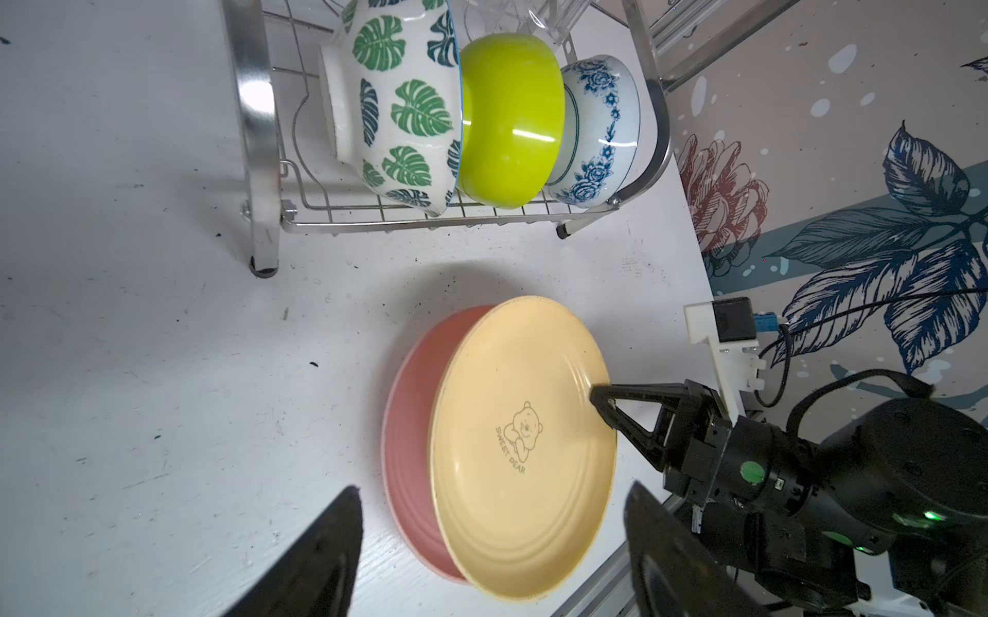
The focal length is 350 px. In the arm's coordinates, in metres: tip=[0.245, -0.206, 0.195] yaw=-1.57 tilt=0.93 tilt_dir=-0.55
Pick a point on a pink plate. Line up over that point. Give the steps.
Pink plate: pixel (412, 427)
Where the gripper would land: (332, 448)
Error right in the picture ≈ 0.044 m
Error up in the picture ≈ 0.013 m
Picture right, in the arm's axes = (cos(yaw), sin(yaw)) = (cos(-1.57), sin(-1.57)) = (0.001, -1.000)
Picture up, in the arm's axes = (-sin(yaw), cos(yaw)) = (1.000, 0.001)
Move = error right × picture right + error up × picture up = 0.044 × (0.001, -1.000) + 0.013 × (1.000, 0.001) = (0.013, -0.044) m
New position = tip + move = (0.245, -0.206) + (0.013, -0.044) = (0.258, -0.250) m
Distance to move = √(0.013² + (-0.044)²) = 0.046 m
Lined up before moving (within 0.02 m)? 0.046 ≥ 0.02, so no
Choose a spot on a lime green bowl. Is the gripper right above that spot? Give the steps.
Lime green bowl: pixel (508, 122)
Where the gripper would land: (332, 448)
Error right in the picture ≈ 0.051 m
Error up in the picture ≈ 0.182 m
Picture right, in the arm's axes = (cos(yaw), sin(yaw)) = (cos(-1.57), sin(-1.57)) = (0.001, -1.000)
Picture up, in the arm's axes = (-sin(yaw), cos(yaw)) = (1.000, 0.001)
Move = error right × picture right + error up × picture up = 0.051 × (0.001, -1.000) + 0.182 × (1.000, 0.001) = (0.182, -0.051) m
New position = tip + move = (0.245, -0.206) + (0.182, -0.051) = (0.427, -0.257) m
Distance to move = √(0.182² + (-0.051)²) = 0.189 m
Lined up (within 0.02 m)? 0.189 ≥ 0.02, so no
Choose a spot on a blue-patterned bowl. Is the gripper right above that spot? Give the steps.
Blue-patterned bowl: pixel (598, 127)
Where the gripper would land: (332, 448)
Error right in the picture ≈ 0.132 m
Error up in the picture ≈ 0.215 m
Picture right, in the arm's axes = (cos(yaw), sin(yaw)) = (cos(-1.57), sin(-1.57)) = (0.001, -1.000)
Picture up, in the arm's axes = (-sin(yaw), cos(yaw)) = (1.000, 0.001)
Move = error right × picture right + error up × picture up = 0.132 × (0.001, -1.000) + 0.215 × (1.000, 0.001) = (0.215, -0.132) m
New position = tip + move = (0.245, -0.206) + (0.215, -0.132) = (0.460, -0.338) m
Distance to move = √(0.215² + (-0.132)²) = 0.252 m
Lined up (within 0.02 m)? 0.252 ≥ 0.02, so no
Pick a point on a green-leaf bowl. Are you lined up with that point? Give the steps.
Green-leaf bowl: pixel (400, 102)
Where the gripper would land: (332, 448)
Error right in the picture ≈ -0.018 m, ignoring height (the point only appears right of the landing spot because of the viewpoint)
Error up in the picture ≈ 0.155 m
Picture right, in the arm's axes = (cos(yaw), sin(yaw)) = (cos(-1.57), sin(-1.57)) = (0.001, -1.000)
Picture up, in the arm's axes = (-sin(yaw), cos(yaw)) = (1.000, 0.001)
Move = error right × picture right + error up × picture up = -0.018 × (0.001, -1.000) + 0.155 × (1.000, 0.001) = (0.155, 0.018) m
New position = tip + move = (0.245, -0.206) + (0.155, 0.018) = (0.400, -0.188) m
Distance to move = √(0.155² + 0.018²) = 0.156 m
Lined up (within 0.02 m)? 0.156 ≥ 0.02, so no
